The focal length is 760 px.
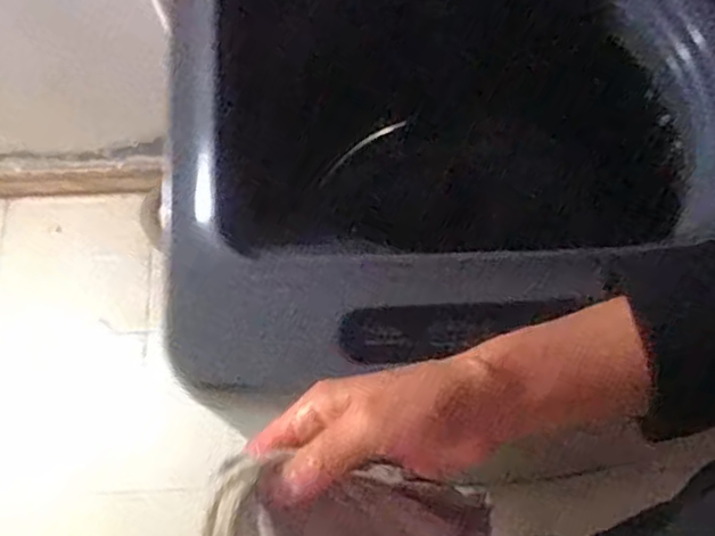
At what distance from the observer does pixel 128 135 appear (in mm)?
1328

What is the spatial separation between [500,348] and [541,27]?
1.587 feet

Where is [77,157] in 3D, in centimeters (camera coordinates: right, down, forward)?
(-49.6, -19.5, 137.5)

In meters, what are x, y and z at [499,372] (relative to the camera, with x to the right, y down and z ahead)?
(0.072, 0.053, 0.378)

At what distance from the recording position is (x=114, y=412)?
1391 millimetres

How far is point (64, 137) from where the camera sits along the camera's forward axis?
133.2 centimetres

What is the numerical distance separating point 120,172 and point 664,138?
37.39 inches

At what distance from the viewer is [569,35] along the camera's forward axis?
0.762m

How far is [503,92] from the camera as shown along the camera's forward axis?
33.80 inches

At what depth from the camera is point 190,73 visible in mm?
544

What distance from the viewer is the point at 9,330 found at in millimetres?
1460

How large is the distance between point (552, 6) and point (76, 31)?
680 mm

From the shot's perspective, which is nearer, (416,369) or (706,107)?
(416,369)

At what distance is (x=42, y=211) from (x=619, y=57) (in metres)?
1.110

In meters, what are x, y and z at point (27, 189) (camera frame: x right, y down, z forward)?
(-0.612, -0.145, 1.439)

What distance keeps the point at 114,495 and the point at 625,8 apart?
114.6 centimetres

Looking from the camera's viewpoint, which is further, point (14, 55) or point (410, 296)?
point (14, 55)

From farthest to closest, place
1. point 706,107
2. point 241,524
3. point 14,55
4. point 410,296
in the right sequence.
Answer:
point 14,55 > point 706,107 > point 410,296 > point 241,524

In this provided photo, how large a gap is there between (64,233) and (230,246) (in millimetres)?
1048

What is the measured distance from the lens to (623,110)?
81.1 centimetres

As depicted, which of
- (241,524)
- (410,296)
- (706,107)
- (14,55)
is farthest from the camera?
(14,55)

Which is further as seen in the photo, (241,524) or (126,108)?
(126,108)

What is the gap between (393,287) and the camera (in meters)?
0.515
